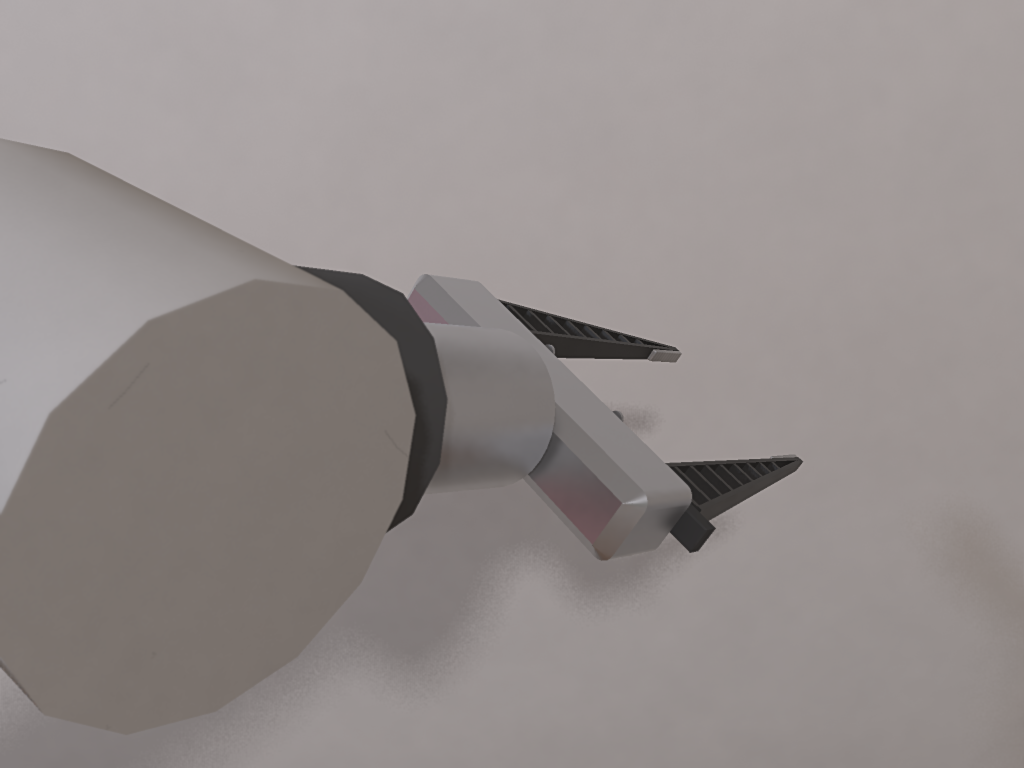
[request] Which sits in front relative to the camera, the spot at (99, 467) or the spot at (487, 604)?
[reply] spot at (99, 467)
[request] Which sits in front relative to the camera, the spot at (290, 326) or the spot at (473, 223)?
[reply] spot at (290, 326)
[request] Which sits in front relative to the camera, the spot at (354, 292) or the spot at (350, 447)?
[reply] spot at (350, 447)
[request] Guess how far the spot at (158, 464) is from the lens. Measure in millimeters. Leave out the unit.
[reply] 180
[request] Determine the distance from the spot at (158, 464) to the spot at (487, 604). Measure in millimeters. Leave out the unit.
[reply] 564
